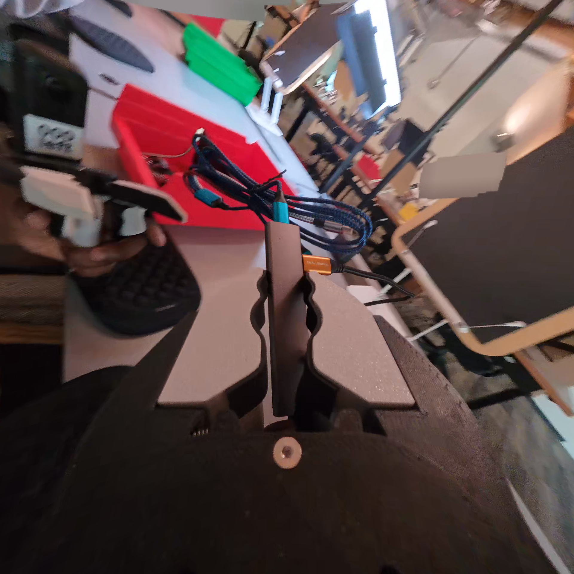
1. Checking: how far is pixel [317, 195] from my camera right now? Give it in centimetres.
Its depth is about 95.6 centimetres.
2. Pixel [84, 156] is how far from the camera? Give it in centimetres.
37.6 centimetres or so.
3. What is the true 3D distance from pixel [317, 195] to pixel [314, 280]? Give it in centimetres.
92.1 centimetres or so.
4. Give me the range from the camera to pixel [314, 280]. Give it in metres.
About 0.115 metres from the camera.
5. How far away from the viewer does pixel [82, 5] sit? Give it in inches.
Somewhere near 27.0 inches.
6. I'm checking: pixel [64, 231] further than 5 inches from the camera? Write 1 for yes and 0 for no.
1
